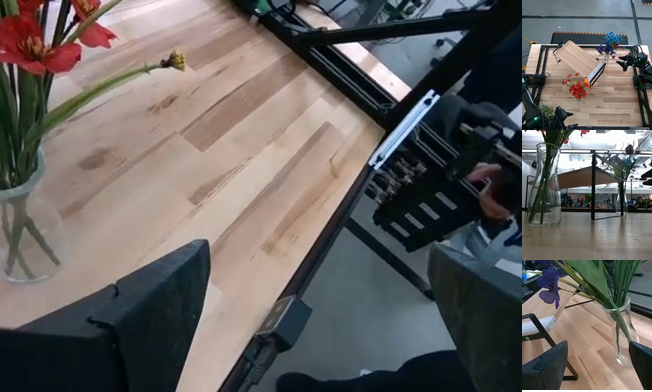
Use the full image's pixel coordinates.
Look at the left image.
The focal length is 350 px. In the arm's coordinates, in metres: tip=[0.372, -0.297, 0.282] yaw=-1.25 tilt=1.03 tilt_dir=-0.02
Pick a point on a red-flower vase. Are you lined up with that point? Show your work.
Red-flower vase: pixel (12, 219)
Where the gripper would land, going straight down: (153, 371)
Gap right in the image ≈ -0.127 m
Gap up in the image ≈ 0.075 m
Image right, in the arm's axes = (cos(yaw), sin(yaw)) = (cos(-1.25), sin(-1.25)) = (0.315, -0.949)
Image up, in the arm's axes = (-sin(yaw), cos(yaw)) = (0.949, 0.315)
Move = gap right × image right + gap up × image up = -0.127 × (0.315, -0.949) + 0.075 × (0.949, 0.315) = (0.031, 0.144) m
Target = tip + move = (0.372, -0.297) + (0.031, 0.144) = (0.403, -0.153) m
Distance to move = √(0.031² + 0.144²) = 0.147 m
Lined up (within 0.02 m)? 0.147 ≥ 0.02, so no
